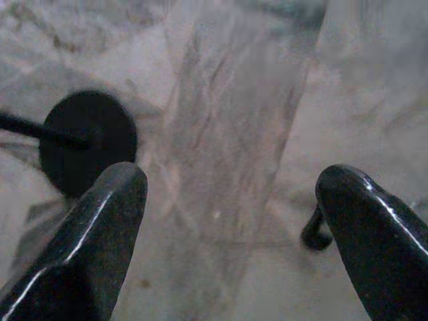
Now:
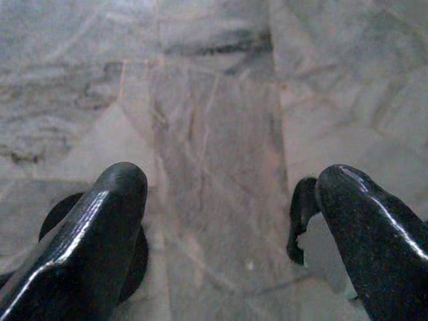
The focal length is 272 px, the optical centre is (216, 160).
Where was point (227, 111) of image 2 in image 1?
[255, 67]
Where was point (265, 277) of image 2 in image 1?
[226, 231]
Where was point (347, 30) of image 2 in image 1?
[400, 33]
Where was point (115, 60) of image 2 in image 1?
out of view
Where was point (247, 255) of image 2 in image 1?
[217, 204]
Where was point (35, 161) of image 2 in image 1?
[72, 50]
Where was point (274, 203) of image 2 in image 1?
[263, 167]
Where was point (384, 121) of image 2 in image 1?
[398, 131]
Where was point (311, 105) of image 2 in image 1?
[334, 91]
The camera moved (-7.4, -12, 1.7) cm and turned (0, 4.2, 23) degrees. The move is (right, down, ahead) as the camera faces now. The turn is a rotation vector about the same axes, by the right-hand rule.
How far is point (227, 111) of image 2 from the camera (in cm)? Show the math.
In image 1: (255, 67)
Lens distortion: small
Corrected for the turn = (255, 67) rotated by (0, -4.2, -23) degrees = (196, 63)
Disparity in y = 63 - 111 = -48 px
Pixels from centre = 63 - 160 = -97 px
Depth = (focal length · move down - pixels from centre · move ahead) / disparity = (272 · (-12) - (-97) · 1.7) / (-48) = (-3264 - (-164.9)) / (-48) = -3099.1 / (-48) = 64.6 cm
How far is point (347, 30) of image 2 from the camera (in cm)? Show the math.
In image 1: (400, 33)
Lens distortion: small
Corrected for the turn = (400, 33) rotated by (0, -4.2, -23) degrees = (312, -18)
Disparity in y = -18 - 30 = -48 px
Pixels from centre = -18 - 160 = -178 px
Depth = (focal length · move down - pixels from centre · move ahead) / disparity = (272 · (-12) - (-178) · 1.7) / (-48) = (-3264 - (-302.6)) / (-48) = -2961.4 / (-48) = 61.7 cm
